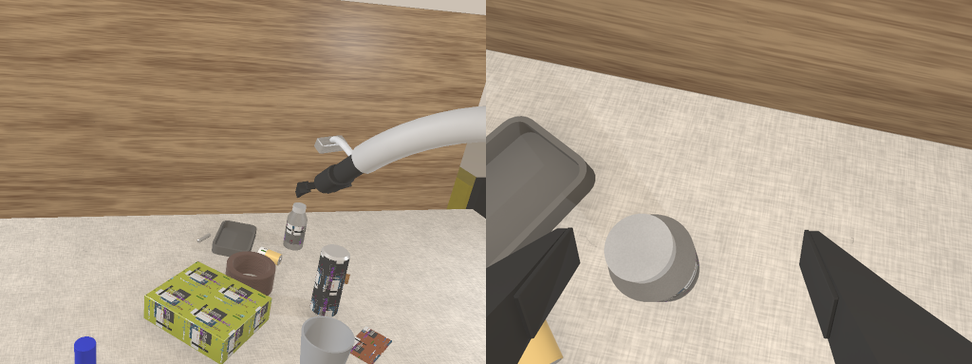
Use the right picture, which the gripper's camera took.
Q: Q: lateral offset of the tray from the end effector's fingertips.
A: 144 millimetres to the left
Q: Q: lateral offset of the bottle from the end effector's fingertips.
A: 20 millimetres to the left
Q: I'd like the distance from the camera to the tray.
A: 252 millimetres
